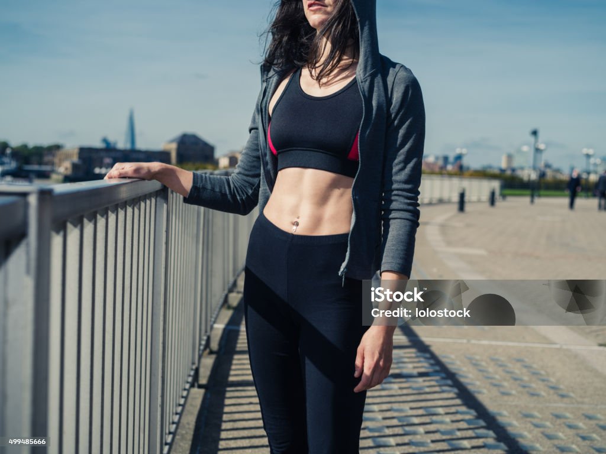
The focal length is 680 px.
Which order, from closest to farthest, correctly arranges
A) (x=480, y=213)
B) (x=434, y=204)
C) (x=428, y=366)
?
(x=428, y=366) < (x=480, y=213) < (x=434, y=204)

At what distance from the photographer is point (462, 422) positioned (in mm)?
3977

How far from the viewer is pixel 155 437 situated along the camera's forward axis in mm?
2729

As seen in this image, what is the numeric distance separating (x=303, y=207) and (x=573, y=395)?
335cm

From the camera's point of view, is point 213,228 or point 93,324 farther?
point 213,228

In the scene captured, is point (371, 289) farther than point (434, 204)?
No

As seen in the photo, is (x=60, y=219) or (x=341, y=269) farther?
(x=341, y=269)

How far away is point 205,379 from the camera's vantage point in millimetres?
4594

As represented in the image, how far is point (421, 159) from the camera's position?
2004 mm

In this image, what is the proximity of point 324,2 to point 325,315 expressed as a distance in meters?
1.00

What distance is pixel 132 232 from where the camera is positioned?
7.34 feet

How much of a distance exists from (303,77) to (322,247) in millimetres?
599

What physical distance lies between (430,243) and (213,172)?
32.8 feet

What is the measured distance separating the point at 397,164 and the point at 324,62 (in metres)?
0.44

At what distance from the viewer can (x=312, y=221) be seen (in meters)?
2.04

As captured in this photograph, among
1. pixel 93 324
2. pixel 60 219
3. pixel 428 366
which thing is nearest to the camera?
pixel 60 219

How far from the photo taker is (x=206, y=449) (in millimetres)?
3500

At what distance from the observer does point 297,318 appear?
2.07m

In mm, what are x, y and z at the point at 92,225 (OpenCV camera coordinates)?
(-526, -4, 1702)

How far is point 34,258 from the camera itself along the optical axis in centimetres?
113

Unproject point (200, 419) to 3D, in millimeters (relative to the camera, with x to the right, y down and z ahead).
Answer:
(-587, 1101, 3895)

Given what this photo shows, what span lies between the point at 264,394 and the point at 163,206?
1.02 metres

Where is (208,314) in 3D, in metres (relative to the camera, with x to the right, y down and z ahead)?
(-0.69, 0.64, 4.97)
